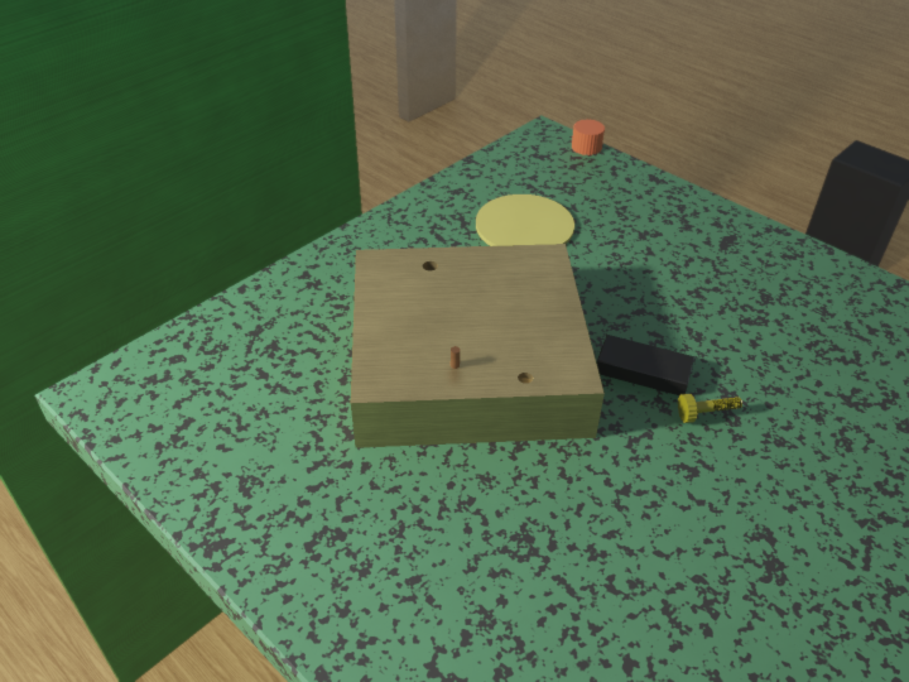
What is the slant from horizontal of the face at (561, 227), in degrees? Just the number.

0

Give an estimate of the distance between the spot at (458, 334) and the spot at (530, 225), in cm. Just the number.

20

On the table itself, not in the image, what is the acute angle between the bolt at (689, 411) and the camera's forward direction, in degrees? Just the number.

81

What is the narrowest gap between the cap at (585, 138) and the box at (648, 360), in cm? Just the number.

27

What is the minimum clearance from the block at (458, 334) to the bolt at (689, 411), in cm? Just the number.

6

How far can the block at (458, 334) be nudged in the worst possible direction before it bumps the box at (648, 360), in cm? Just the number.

1

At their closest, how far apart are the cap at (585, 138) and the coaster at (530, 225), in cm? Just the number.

9

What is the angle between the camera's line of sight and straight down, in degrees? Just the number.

47

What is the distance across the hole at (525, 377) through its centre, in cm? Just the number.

1

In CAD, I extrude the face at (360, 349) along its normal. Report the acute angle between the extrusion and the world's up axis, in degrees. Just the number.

0

